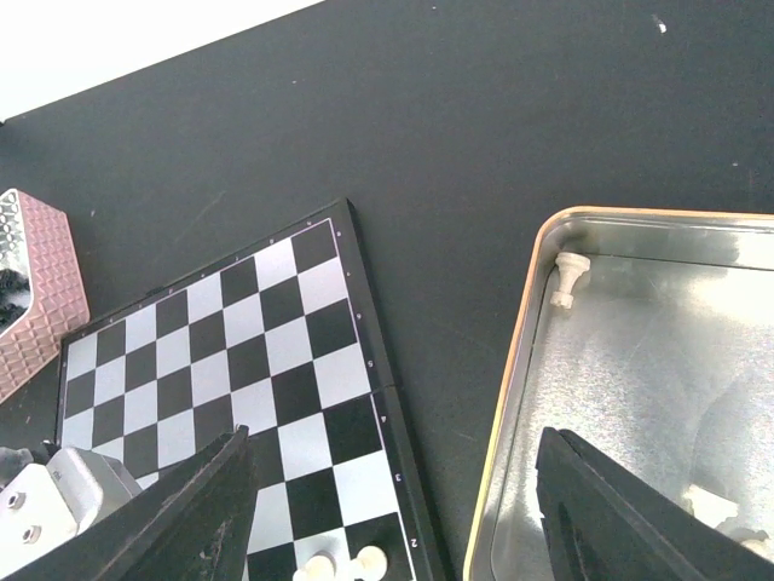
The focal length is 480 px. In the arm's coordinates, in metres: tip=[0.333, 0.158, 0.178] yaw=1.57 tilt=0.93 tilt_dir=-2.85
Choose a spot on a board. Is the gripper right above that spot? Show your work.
Board: at (264, 341)
Going straight down, the gripper lands at: (498, 480)
Error right in the image ≈ -0.150 m
Error up in the image ≈ 0.088 m
Image right, in the arm's axes = (cos(yaw), sin(yaw)) = (cos(1.57), sin(1.57)) = (0.001, 1.000)
Image up, in the arm's axes = (-sin(yaw), cos(yaw)) = (-1.000, 0.001)
Move = error right × image right + error up × image up = -0.150 × (0.001, 1.000) + 0.088 × (-1.000, 0.001) = (-0.088, -0.150) m
New position = tip + move = (0.333, 0.158) + (-0.088, -0.150) = (0.245, 0.008) m
Distance to move = √((-0.088)² + (-0.150)²) = 0.174 m
Lined up (within 0.02 m)? 0.174 ≥ 0.02, so no
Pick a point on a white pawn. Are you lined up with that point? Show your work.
White pawn: at (369, 565)
Going straight down, the gripper lands at: (498, 480)
Error right in the image ≈ -0.070 m
Error up in the image ≈ -0.037 m
Image right, in the arm's axes = (cos(yaw), sin(yaw)) = (cos(1.57), sin(1.57)) = (0.001, 1.000)
Image up, in the arm's axes = (-sin(yaw), cos(yaw)) = (-1.000, 0.001)
Move = error right × image right + error up × image up = -0.070 × (0.001, 1.000) + (-0.037) × (-1.000, 0.001) = (0.037, -0.070) m
New position = tip + move = (0.333, 0.158) + (0.037, -0.070) = (0.370, 0.088) m
Distance to move = √(0.037² + (-0.070)²) = 0.079 m
Lined up (within 0.02 m)? 0.079 ≥ 0.02, so no
